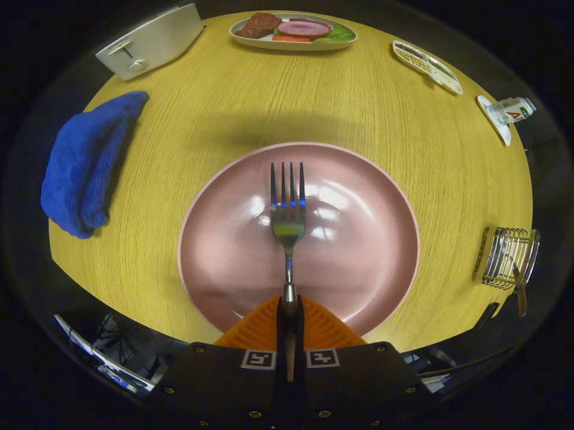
The depth of point (363, 262) is 162 mm.
The round wooden table at pixel (239, 114) sits 168 mm from the camera.
Along the optical axis, point (369, 125) lies beyond point (207, 223) by 28 mm.
The depth of point (409, 183) is 176 mm.
The direct distance between the round wooden table at pixel (239, 114) and point (369, 125) works out to 135 mm.
The distance between the lens and point (436, 227) is 177 mm.
Looking through the camera, point (330, 186) is about 160 mm away.
The depth of point (314, 215) is 161 mm.
